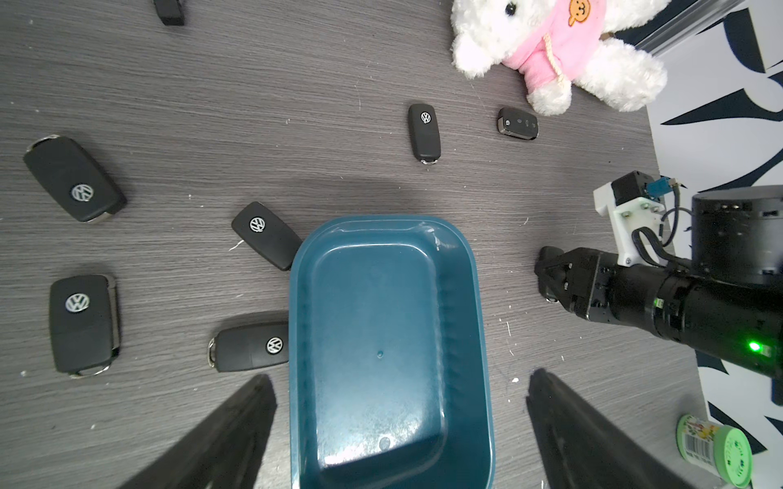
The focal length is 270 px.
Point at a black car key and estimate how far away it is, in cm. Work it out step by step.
Location: (257, 225)
Edge pixels: (255, 250), (281, 221)
Size in the image = √((281 - 255)² + (250 - 221)²) = 39 px
True size ≈ 3.4 cm
Depth = focal length × true size / size in the image = 270 × 3.4 / 39 = 23.5 cm
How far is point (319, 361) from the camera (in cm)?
26.0
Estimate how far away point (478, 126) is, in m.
0.378
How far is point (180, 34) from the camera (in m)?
0.266
